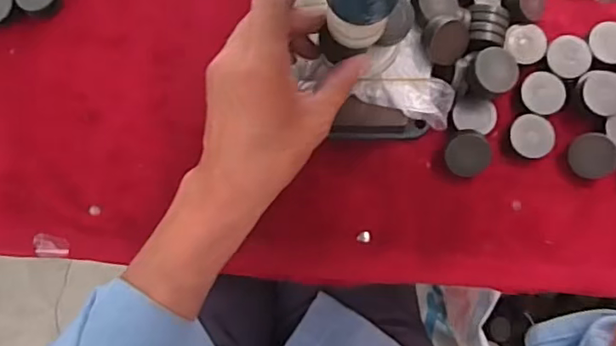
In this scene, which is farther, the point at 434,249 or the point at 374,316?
the point at 374,316

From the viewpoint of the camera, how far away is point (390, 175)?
0.432 meters

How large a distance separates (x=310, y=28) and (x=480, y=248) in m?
0.204

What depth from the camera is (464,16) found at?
1.360 ft

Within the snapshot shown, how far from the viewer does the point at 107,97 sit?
438mm

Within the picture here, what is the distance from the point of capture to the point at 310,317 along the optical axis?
0.524 meters

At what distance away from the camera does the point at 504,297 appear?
602 millimetres

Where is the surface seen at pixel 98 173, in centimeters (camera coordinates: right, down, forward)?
(-16.1, 0.0, 43.3)

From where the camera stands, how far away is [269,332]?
561 millimetres

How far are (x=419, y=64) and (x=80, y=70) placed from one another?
264 mm

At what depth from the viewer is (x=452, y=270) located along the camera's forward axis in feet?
1.391

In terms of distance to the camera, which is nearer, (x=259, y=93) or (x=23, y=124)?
(x=259, y=93)

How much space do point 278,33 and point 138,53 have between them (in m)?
0.172

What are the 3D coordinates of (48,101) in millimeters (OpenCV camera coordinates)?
(-204, -57, 441)

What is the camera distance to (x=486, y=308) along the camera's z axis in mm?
606

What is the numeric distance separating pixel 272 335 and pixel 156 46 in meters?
0.298

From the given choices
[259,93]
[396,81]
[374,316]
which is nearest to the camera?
[259,93]

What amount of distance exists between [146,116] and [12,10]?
0.141 metres

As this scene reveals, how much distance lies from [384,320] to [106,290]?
265 millimetres

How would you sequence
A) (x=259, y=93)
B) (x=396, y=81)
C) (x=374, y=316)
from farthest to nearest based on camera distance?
(x=374, y=316)
(x=396, y=81)
(x=259, y=93)

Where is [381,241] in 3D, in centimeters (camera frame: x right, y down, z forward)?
(5.5, 5.1, 43.0)

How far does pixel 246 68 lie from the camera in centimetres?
31.7
